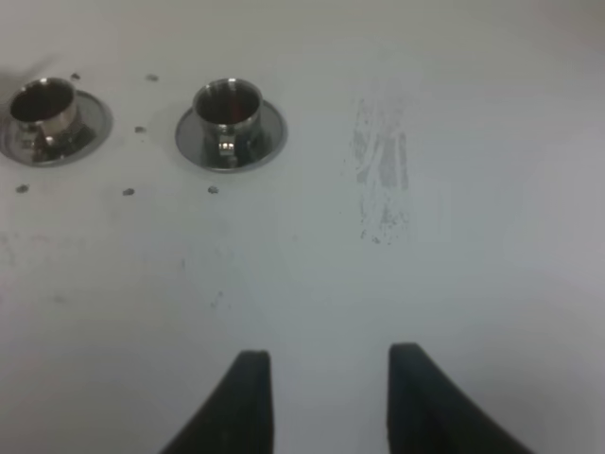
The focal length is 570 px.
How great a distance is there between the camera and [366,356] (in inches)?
14.82

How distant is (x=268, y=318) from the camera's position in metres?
0.396

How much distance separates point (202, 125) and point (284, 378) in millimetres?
218

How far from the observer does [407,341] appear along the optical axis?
0.383 m

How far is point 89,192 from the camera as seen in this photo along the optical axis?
47.2 cm

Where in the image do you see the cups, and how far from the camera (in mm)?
(43, 106), 495 mm

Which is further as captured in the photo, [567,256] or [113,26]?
[113,26]

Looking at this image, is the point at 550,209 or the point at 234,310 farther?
the point at 550,209

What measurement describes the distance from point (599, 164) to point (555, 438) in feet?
0.799

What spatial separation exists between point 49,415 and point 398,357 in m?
0.318

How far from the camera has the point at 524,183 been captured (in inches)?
18.35

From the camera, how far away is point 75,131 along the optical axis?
495mm

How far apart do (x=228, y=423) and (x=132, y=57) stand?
0.562 m

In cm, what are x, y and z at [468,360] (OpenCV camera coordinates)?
(10.9, 8.4, 37.3)

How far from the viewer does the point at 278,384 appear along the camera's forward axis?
0.366m

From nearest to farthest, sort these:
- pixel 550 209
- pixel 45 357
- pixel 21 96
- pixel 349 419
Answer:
pixel 349 419 < pixel 45 357 < pixel 550 209 < pixel 21 96

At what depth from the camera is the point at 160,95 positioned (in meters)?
0.546

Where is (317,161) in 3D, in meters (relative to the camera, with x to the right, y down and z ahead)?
(0.014, -0.060, 0.488)
